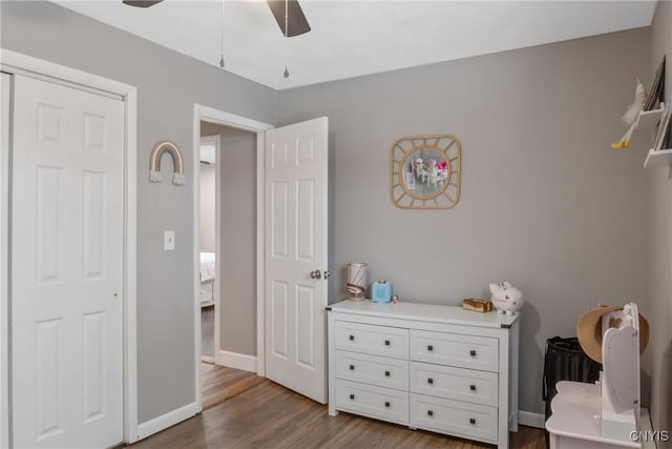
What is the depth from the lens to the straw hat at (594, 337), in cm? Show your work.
Opposite edges: (576, 333), (649, 333)
Physical size across the line of sight ≈ 31.1 cm
Apparent size = 649 - 576 = 73 px
Focal length ≈ 460 px
Depth = focal length · physical size / apparent size = 460 · 31.1 / 73 = 196.0 cm
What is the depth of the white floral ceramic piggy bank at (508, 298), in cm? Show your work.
Opposite edges: (490, 298), (524, 298)
Physical size across the line of sight ≈ 20.9 cm
Apparent size = 524 - 490 = 34 px
Depth = focal length · physical size / apparent size = 460 · 20.9 / 34 = 282.8 cm
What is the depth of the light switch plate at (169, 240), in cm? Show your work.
Opposite edges: (169, 230), (169, 250)
Physical size across the line of sight ≈ 13.4 cm
Apparent size = 250 - 230 = 20 px
Depth = focal length · physical size / apparent size = 460 · 13.4 / 20 = 308.2 cm
